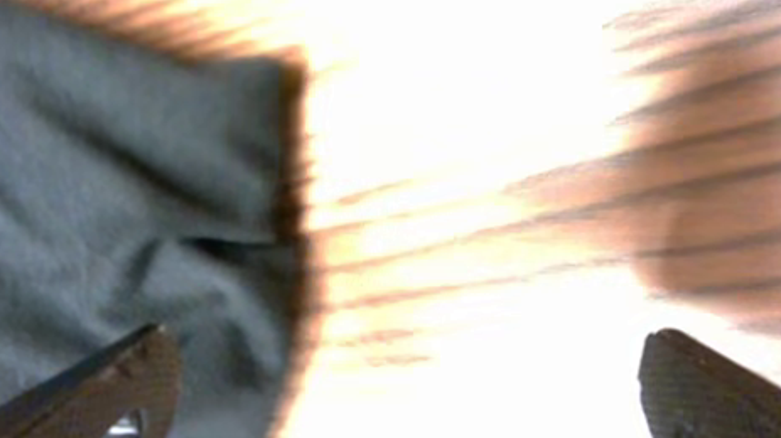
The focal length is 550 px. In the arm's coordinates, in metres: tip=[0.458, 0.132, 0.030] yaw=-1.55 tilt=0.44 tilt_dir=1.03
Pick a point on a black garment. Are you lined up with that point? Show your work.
Black garment: at (81, 155)
Where the gripper would land: (465, 276)
Error right in the picture ≈ -0.110 m
Error up in the picture ≈ 0.022 m
Picture right, in the arm's axes = (cos(yaw), sin(yaw)) = (cos(-1.55), sin(-1.55)) = (0.021, -1.000)
Picture up, in the arm's axes = (-sin(yaw), cos(yaw)) = (1.000, 0.021)
Move = error right × picture right + error up × picture up = -0.110 × (0.021, -1.000) + 0.022 × (1.000, 0.021) = (0.020, 0.110) m
Goal = tip + move = (0.458, 0.132) + (0.020, 0.110) = (0.478, 0.242) m
Distance to move = √(0.020² + 0.110²) = 0.112 m
Lined up (within 0.02 m)? 0.112 ≥ 0.02, so no
